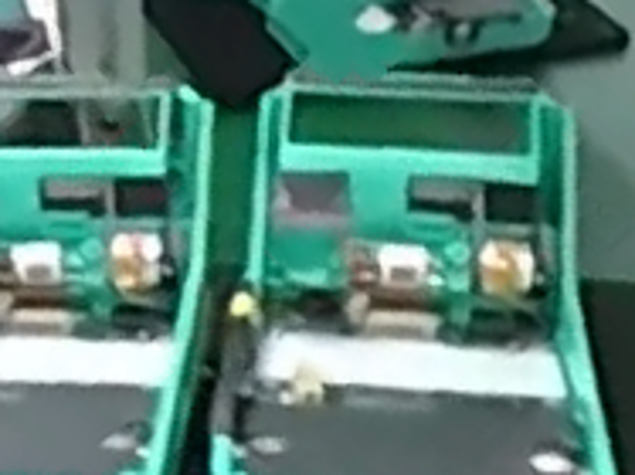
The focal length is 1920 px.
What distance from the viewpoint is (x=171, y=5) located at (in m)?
1.187

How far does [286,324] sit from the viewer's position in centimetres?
46.0

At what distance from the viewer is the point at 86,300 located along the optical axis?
0.465m

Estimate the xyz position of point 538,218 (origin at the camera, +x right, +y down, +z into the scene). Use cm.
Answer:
(5.2, -0.5, 46.4)

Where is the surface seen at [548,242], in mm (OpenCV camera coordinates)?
(54, 1, 460)

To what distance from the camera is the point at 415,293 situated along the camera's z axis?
18.19 inches

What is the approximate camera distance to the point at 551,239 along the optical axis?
46.1cm

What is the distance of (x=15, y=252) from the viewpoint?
45.2cm

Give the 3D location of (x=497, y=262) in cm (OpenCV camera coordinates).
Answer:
(4.2, 0.6, 45.6)

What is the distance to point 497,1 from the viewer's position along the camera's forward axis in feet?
3.698

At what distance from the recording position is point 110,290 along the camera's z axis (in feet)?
1.527

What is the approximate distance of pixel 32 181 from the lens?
452 mm
